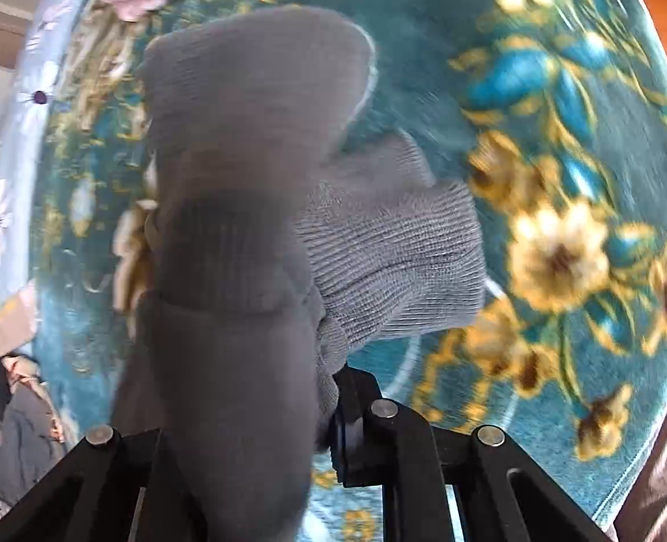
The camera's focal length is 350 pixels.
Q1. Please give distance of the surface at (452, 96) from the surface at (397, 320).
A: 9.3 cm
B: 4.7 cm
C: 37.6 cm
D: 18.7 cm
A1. A

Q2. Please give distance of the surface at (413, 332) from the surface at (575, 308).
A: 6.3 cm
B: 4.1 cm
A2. A

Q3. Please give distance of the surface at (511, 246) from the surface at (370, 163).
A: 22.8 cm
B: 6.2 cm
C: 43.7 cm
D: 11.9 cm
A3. B

